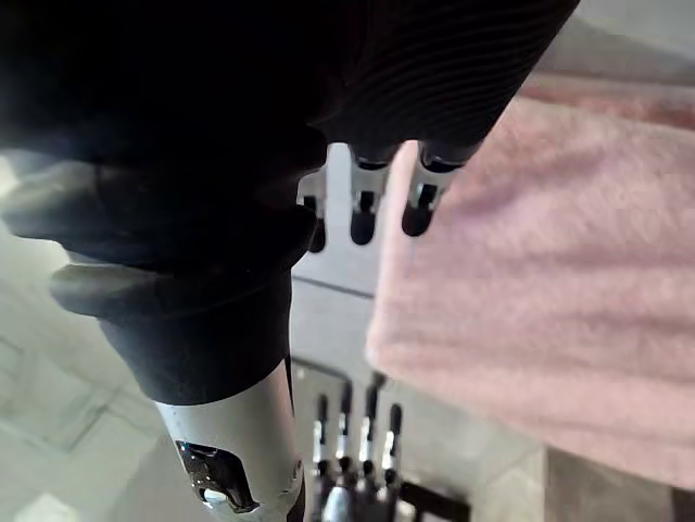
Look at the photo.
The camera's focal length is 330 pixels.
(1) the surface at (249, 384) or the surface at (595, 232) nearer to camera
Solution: The surface at (249, 384), I think.
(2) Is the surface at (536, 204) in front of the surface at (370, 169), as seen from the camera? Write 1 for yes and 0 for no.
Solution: 0
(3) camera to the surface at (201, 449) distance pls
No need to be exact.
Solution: Estimated at 8 cm.
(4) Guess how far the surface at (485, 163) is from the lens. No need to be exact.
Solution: I'd say 20 cm.
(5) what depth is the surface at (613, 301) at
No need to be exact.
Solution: The surface at (613, 301) sits about 22 cm away.
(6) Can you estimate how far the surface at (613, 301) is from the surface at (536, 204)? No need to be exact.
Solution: That's roughly 9 cm.
